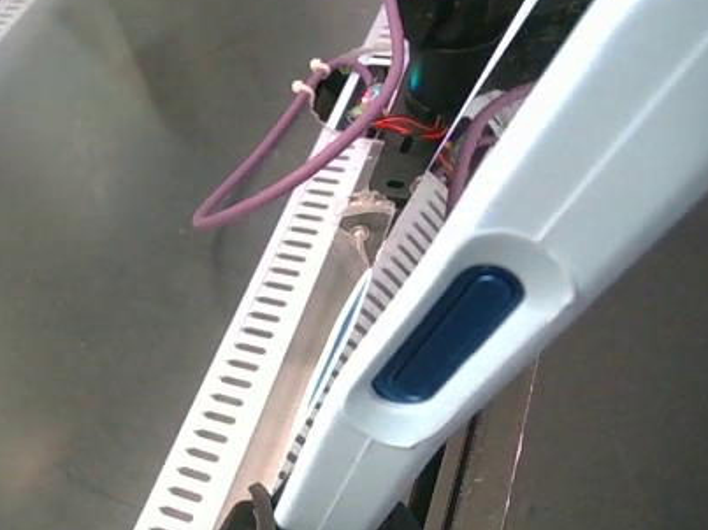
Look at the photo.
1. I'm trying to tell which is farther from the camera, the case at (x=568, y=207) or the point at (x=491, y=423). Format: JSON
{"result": "point at (x=491, y=423)"}
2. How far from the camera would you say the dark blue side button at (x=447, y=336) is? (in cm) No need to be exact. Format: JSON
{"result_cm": 7}
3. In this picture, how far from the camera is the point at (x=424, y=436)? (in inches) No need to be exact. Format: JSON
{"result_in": 3}
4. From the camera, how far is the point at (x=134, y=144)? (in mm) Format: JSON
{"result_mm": 506}
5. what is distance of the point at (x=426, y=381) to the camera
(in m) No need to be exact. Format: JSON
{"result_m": 0.07}
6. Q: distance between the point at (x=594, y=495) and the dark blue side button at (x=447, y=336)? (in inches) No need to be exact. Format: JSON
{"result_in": 12}
